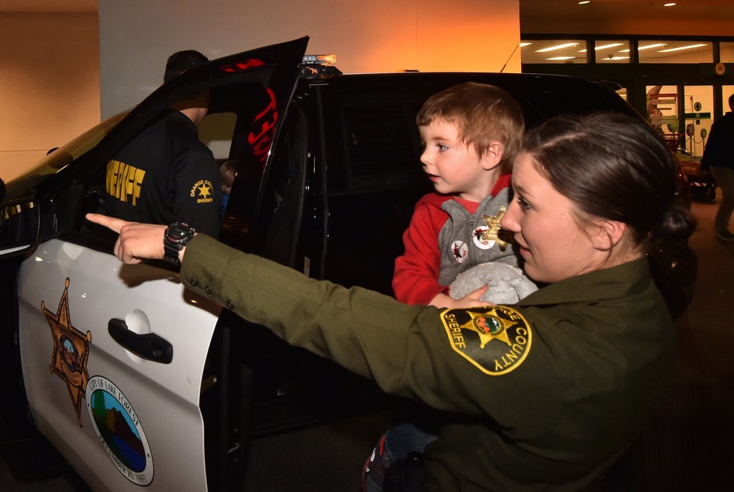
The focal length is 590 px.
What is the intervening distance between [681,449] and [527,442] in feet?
7.10

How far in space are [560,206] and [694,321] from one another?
392cm

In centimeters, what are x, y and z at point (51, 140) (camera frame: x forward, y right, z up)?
(1075, -572, 191)

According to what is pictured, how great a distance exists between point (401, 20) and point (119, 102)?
3.06m

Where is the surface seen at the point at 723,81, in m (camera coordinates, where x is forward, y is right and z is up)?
(13.41, 8.05, 3.71)

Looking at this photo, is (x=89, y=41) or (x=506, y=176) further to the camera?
(x=89, y=41)

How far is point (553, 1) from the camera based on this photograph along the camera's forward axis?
33.1 ft

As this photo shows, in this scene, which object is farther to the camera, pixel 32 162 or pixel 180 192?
pixel 32 162

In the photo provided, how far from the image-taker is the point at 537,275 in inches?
41.1

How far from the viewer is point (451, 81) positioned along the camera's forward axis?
7.86ft

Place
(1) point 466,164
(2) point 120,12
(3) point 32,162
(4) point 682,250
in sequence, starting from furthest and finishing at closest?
(3) point 32,162, (2) point 120,12, (4) point 682,250, (1) point 466,164

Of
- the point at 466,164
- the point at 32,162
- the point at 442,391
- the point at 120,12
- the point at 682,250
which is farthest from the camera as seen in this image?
the point at 32,162

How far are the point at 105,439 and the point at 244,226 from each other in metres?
0.75

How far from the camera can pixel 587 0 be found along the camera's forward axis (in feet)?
33.7

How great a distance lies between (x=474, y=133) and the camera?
1.67 meters

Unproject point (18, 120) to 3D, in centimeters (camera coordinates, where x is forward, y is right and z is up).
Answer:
(1059, -620, 223)

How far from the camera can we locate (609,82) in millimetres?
2945

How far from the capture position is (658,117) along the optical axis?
517 inches

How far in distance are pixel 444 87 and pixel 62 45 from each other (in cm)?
1039

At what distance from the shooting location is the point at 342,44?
20.6 ft

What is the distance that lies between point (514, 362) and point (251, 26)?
18.9 feet

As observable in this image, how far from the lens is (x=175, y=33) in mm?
5754

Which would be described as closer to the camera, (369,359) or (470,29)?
(369,359)
